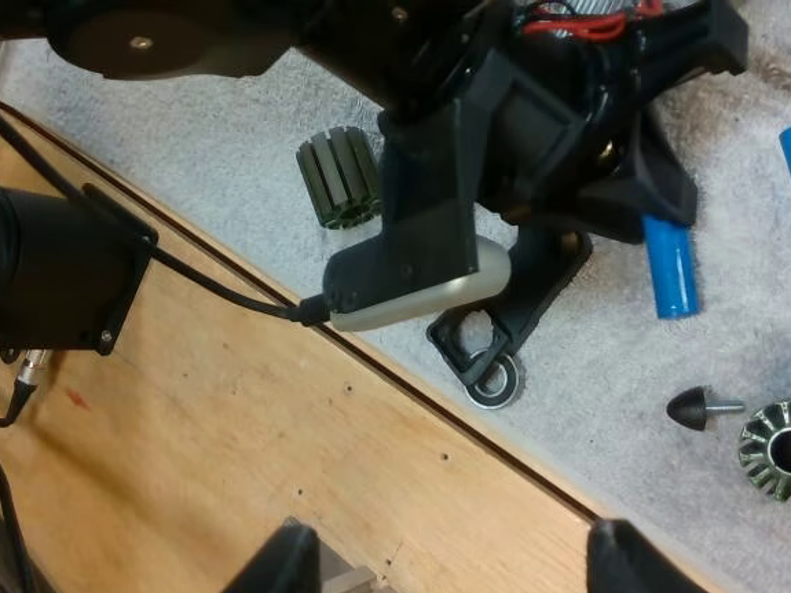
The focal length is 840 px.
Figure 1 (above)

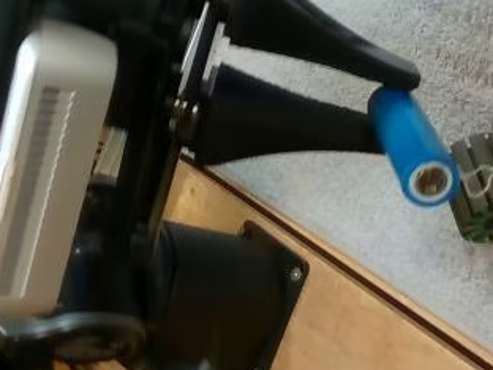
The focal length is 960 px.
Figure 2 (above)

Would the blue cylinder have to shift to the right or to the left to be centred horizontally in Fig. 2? left
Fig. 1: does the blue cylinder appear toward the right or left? right
